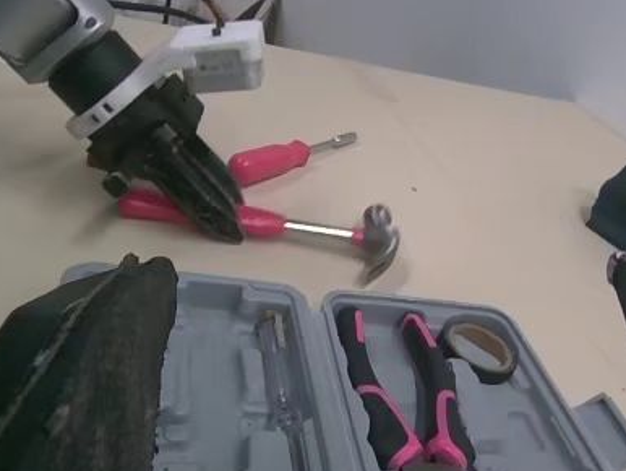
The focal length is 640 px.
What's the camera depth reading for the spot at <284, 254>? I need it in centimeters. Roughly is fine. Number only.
39
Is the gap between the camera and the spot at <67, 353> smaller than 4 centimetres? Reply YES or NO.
NO
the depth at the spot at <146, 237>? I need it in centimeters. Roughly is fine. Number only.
36
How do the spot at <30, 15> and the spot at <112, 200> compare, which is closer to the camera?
spot at <30, 15>
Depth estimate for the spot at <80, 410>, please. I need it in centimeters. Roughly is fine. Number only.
7
